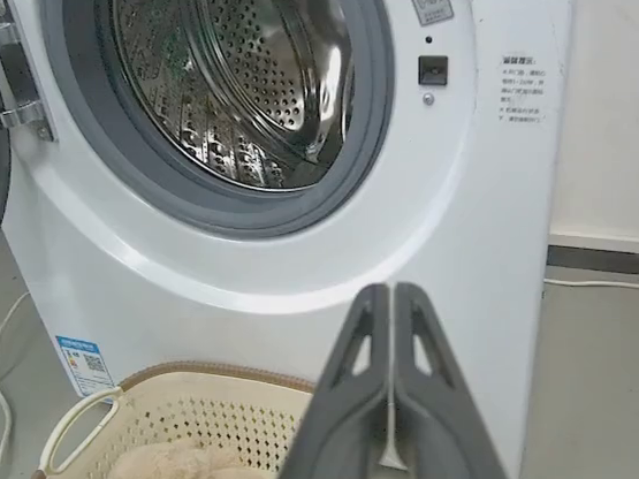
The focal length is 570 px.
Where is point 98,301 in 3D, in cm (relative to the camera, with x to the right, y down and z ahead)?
(-25.9, 7.3, 69.3)

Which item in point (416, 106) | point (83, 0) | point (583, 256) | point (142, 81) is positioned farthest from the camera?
point (583, 256)

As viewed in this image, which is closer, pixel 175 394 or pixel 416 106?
pixel 416 106

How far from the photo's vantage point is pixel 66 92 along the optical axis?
0.581m

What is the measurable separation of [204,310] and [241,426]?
15.1 cm

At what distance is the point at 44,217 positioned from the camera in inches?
25.72

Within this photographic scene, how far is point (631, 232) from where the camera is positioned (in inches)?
36.89

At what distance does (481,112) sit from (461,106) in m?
0.027

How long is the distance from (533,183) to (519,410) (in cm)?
24.0

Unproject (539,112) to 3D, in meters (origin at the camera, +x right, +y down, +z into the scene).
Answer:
(0.157, -0.091, 0.392)

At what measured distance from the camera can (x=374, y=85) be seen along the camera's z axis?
17.82 inches

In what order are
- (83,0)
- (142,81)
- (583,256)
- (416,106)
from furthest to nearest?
1. (583,256)
2. (142,81)
3. (83,0)
4. (416,106)

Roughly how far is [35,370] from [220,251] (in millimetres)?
528

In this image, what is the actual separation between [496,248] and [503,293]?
0.146 ft

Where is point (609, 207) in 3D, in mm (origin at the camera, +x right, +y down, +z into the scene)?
(502, -57, 933)

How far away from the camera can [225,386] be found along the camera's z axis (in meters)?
0.656

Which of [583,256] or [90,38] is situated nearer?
[90,38]

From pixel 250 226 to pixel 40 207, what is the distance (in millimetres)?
248

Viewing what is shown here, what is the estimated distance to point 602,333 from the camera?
85.9 centimetres

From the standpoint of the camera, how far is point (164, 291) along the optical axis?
0.640m

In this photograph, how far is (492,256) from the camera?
46.1cm

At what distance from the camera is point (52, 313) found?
73.8 cm

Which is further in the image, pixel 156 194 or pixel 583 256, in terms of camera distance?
pixel 583 256
